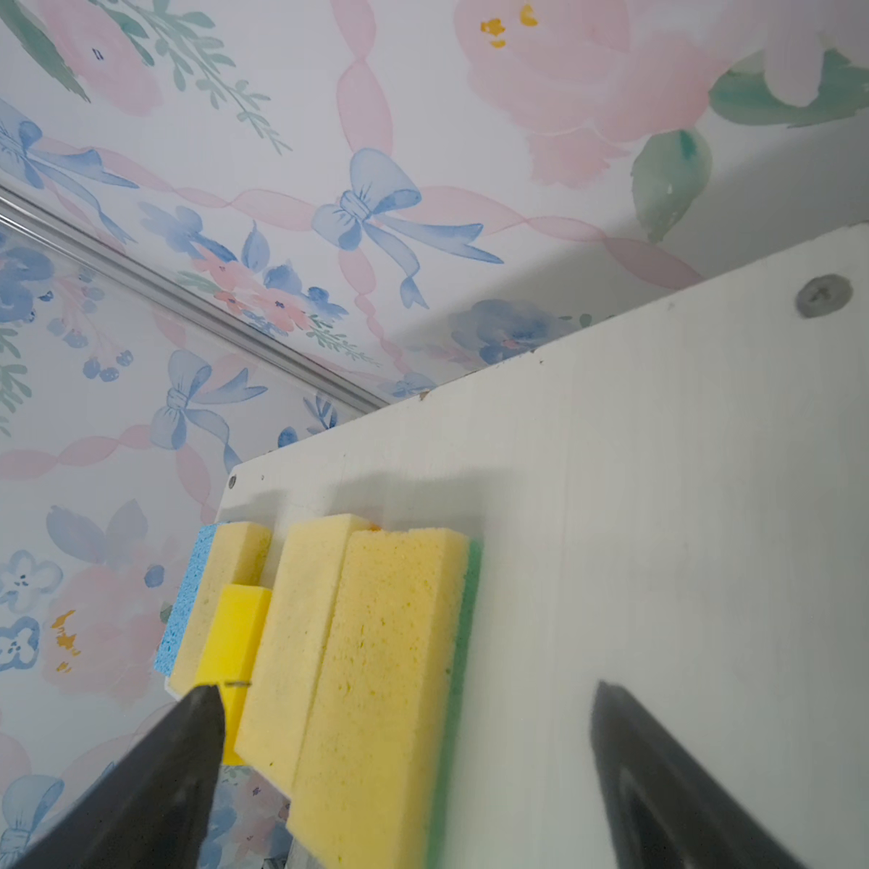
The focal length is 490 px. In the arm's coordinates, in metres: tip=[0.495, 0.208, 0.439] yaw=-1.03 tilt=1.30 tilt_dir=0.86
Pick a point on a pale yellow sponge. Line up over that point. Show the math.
Pale yellow sponge: at (315, 544)
Where the gripper would land: (608, 754)
Offset right in the picture: about -0.135 m
Offset up in the picture: about 0.106 m
Picture right, in the arm's axes = (cos(yaw), sin(yaw)) = (cos(-1.03), sin(-1.03)) = (0.515, -0.857)
Picture up, in the arm's axes = (-sin(yaw), cos(yaw)) = (0.857, 0.515)
Move = offset right * picture right + offset up * picture up = -0.135 * (0.515, -0.857) + 0.106 * (0.857, 0.515) = (0.021, 0.170) m
Goal = tip + move = (0.495, 0.208) + (0.021, 0.170) = (0.516, 0.378) m
Length of the move = sqrt(0.021^2 + 0.170^2) = 0.171 m
Already lined up (within 0.02 m)? 0.171 >= 0.02, so no
